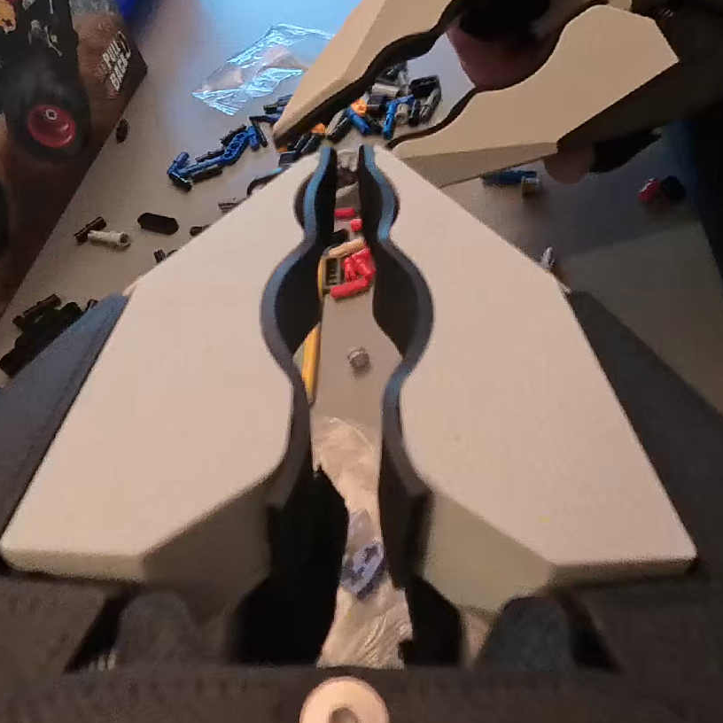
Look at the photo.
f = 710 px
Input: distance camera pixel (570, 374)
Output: 85 mm
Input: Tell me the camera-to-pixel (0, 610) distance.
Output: 64 mm
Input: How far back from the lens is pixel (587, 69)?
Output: 178 mm
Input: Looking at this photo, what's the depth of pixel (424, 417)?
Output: 80 mm
